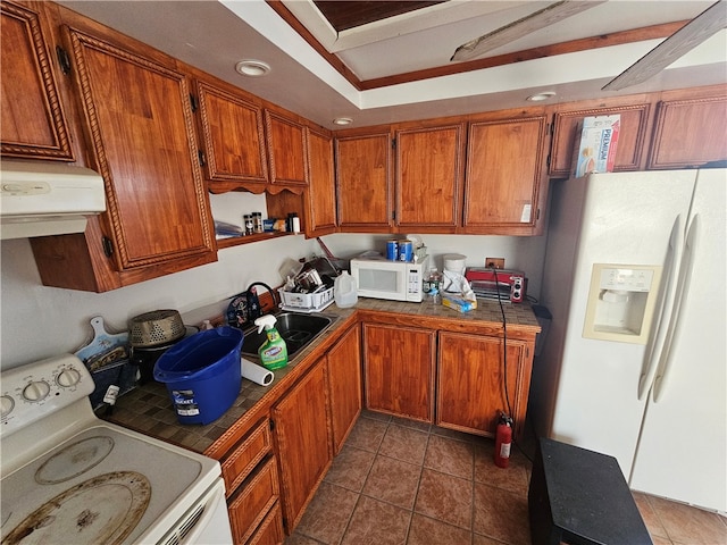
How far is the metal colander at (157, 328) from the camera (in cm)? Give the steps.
Edge pixels: (128, 334), (183, 322)
True size: about 23.8 cm
Apparent size = sqrt((183 - 128)^2 + (334 - 322)^2) = 56 px
Focal length: about 290 px
Depth = focal length * true size / apparent size = 290 * 23.8 / 56 = 123.2 cm
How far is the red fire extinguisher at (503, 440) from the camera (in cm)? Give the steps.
Edge pixels: (504, 412), (502, 468)
True size: about 33.6 cm
Apparent size = sqrt((504 - 502)^2 + (468 - 412)^2) = 56 px
Depth = focal length * true size / apparent size = 290 * 33.6 / 56 = 174.0 cm
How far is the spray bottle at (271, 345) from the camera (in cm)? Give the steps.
Edge pixels: (265, 315), (276, 370)
True size: about 25.4 cm
Apparent size = sqrt((276 - 265)^2 + (370 - 315)^2) = 56 px
Depth = focal length * true size / apparent size = 290 * 25.4 / 56 = 131.5 cm
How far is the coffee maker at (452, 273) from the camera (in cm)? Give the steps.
Edge pixels: (454, 253), (453, 292)
True size: about 28.6 cm
Apparent size = sqrt((454 - 453)^2 + (292 - 253)^2) = 39 px
Depth = focal length * true size / apparent size = 290 * 28.6 / 39 = 212.7 cm
